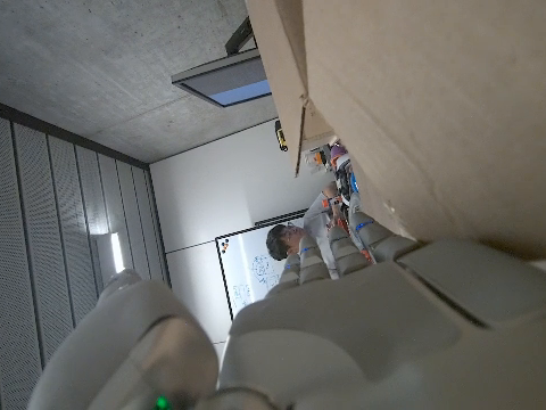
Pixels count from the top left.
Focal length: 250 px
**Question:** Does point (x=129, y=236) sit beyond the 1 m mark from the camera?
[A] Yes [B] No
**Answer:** [A]

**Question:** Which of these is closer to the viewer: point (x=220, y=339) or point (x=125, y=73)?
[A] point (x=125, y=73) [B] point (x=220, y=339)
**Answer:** [A]

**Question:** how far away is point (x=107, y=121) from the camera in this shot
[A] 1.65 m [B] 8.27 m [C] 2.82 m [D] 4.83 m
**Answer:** [A]

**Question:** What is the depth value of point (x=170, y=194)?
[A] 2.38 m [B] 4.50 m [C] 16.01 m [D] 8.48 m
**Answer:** [A]

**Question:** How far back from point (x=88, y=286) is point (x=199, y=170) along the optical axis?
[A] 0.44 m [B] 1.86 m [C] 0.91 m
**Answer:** [C]

